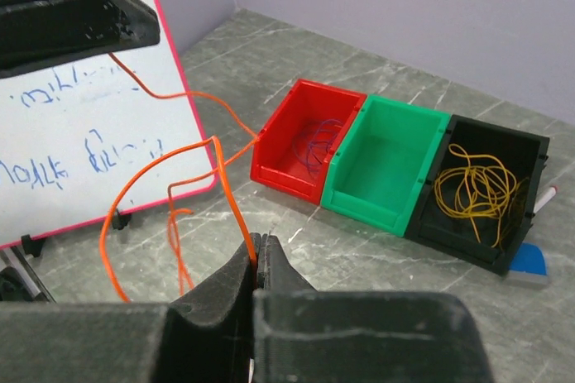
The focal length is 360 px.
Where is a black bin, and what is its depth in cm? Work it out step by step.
Location: (439, 232)
Endpoints: (457, 257), (507, 128)
Apparent size = sqrt((507 - 457)^2 + (257 - 128)^2) = 138 px
Physical size: about 18.4 cm
Depth = focal length * physical size / apparent size = 360 * 18.4 / 138 = 48.0 cm
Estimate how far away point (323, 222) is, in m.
0.53
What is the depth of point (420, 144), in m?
0.56
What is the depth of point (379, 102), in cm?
53.3
